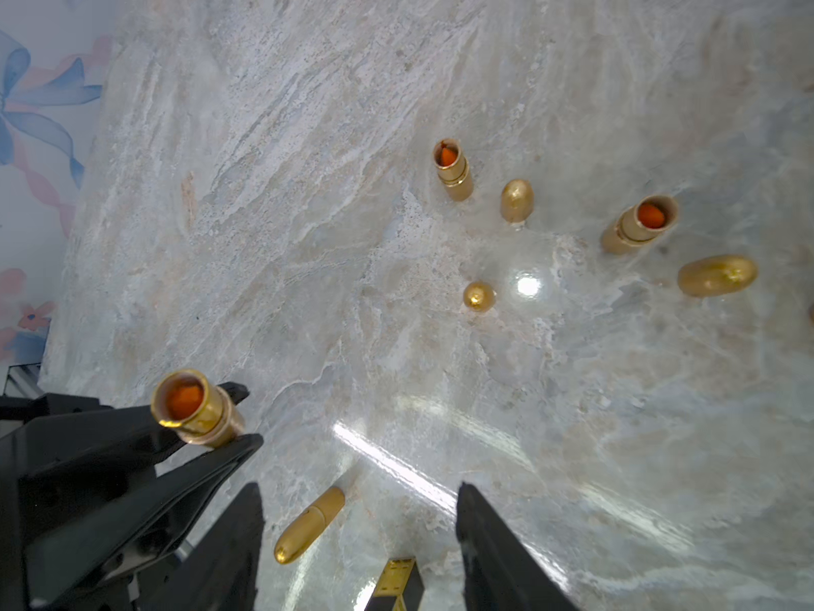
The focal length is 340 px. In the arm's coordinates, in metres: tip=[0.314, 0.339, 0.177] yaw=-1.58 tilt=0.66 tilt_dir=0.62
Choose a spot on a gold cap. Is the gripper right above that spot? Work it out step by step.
Gold cap: at (309, 525)
Going straight down, the gripper lands at: (460, 395)
Error right in the picture ≈ -0.095 m
Error up in the picture ≈ -0.083 m
Picture right, in the arm's axes = (cos(yaw), sin(yaw)) = (cos(-1.58), sin(-1.58)) = (-0.009, -1.000)
Picture up, in the arm's axes = (-sin(yaw), cos(yaw)) = (1.000, -0.009)
Move = error right · picture right + error up · picture up = -0.095 · (-0.009, -1.000) + (-0.083) · (1.000, -0.009) = (-0.082, 0.096) m
Goal = tip + move = (0.314, 0.339) + (-0.082, 0.096) = (0.232, 0.435) m
Distance to move = √((-0.082)² + 0.096²) = 0.126 m
Lined up (within 0.02 m)? 0.126 ≥ 0.02, so no
